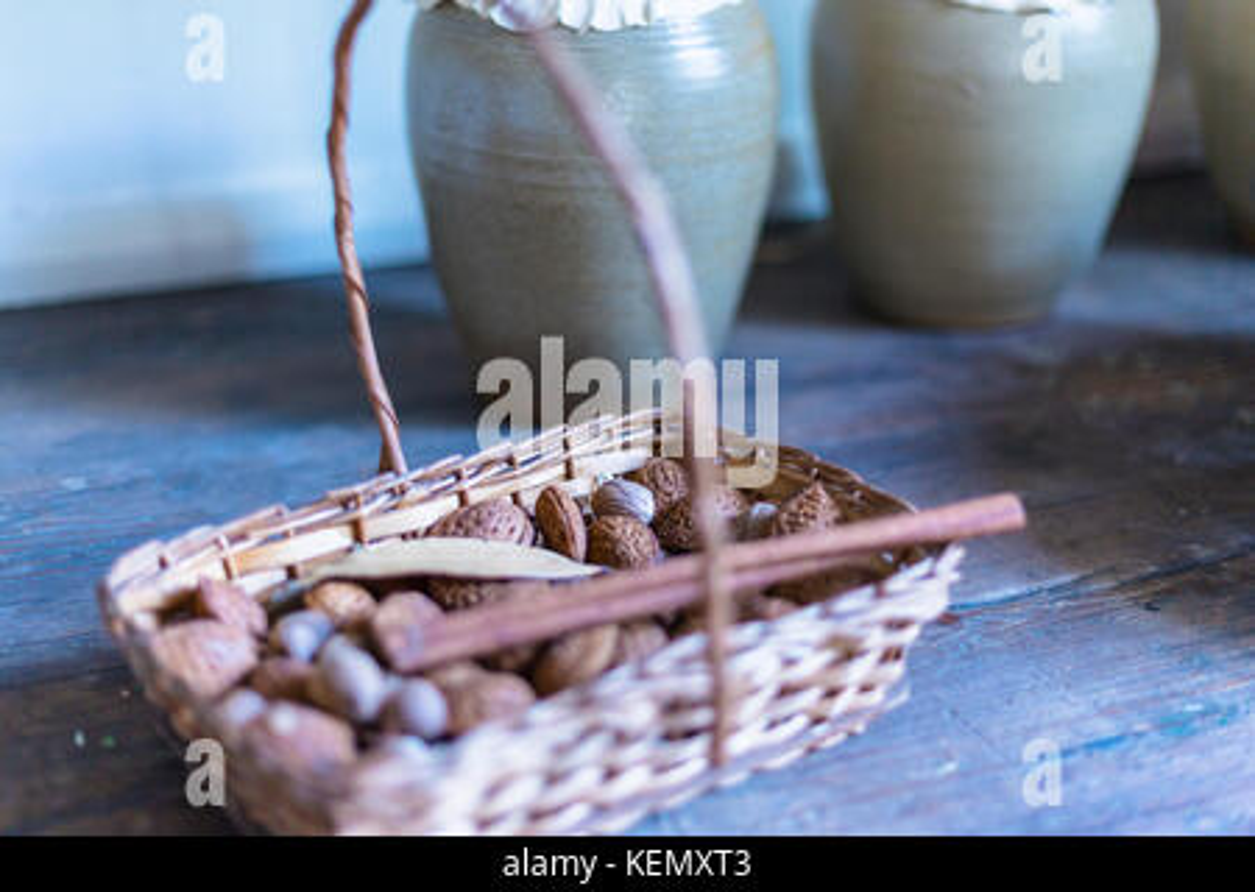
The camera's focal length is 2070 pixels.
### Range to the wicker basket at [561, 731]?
Roughly 26.8 in.

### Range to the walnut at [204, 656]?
Roughly 28.8 in.

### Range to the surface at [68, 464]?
Roughly 42.0 in.

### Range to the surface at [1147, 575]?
Roughly 37.0 in.

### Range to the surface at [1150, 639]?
Roughly 34.8 in.

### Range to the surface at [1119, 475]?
Roughly 41.4 in.

